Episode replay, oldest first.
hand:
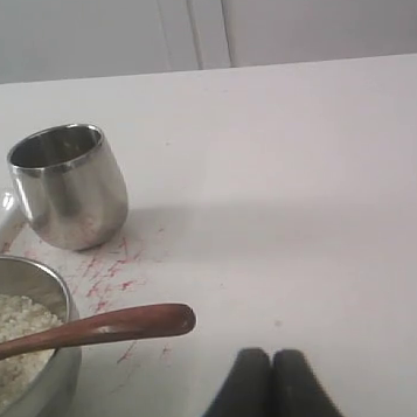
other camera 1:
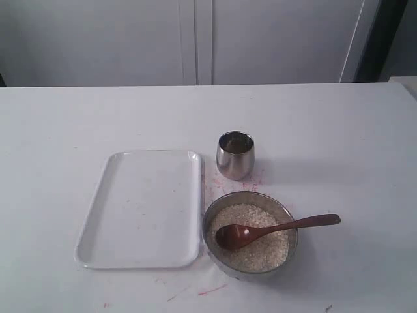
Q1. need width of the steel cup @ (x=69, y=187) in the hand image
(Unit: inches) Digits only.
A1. 3.0

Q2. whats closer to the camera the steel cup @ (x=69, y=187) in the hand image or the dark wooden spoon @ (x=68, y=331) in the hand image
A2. dark wooden spoon

